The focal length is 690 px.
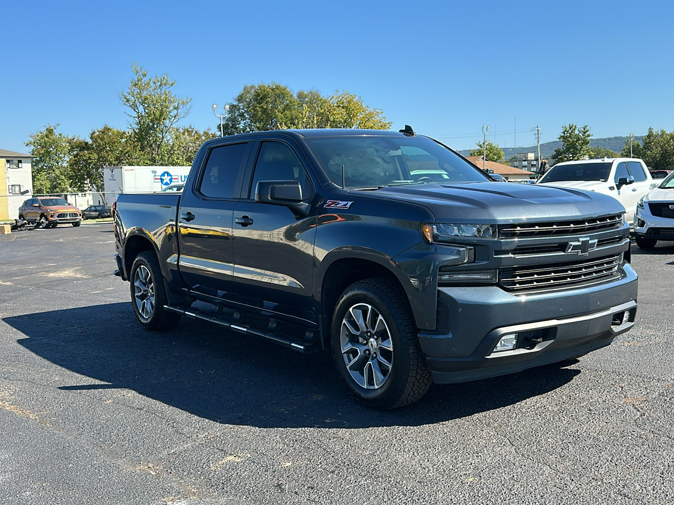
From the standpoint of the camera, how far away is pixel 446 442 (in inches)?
152

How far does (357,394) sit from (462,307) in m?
1.03

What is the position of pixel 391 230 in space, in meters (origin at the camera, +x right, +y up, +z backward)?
(0.34, 0.13, -4.21)

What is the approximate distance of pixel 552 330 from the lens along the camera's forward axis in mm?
4036

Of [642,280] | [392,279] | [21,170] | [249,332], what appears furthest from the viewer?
[21,170]

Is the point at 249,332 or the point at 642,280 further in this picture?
the point at 642,280

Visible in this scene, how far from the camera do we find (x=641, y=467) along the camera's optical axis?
3.39 metres

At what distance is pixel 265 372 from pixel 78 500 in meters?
2.25

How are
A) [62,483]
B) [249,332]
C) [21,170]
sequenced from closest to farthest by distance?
[62,483], [249,332], [21,170]

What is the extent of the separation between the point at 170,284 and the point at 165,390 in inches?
72.0

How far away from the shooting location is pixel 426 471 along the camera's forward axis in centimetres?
350

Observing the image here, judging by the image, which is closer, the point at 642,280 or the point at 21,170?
the point at 642,280

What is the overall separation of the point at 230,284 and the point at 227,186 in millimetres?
868

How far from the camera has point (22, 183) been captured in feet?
257

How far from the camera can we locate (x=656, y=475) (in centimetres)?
328

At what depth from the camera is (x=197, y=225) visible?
20.4 feet

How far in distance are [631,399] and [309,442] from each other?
2125 mm

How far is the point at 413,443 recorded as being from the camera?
3.89 metres

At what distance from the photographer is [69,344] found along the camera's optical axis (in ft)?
22.5

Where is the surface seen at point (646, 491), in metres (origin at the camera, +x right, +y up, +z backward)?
(1.44, -1.11, -3.13)

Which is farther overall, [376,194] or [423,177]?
[423,177]

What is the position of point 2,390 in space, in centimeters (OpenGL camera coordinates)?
(-252, -104, -532)

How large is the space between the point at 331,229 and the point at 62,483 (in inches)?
86.4
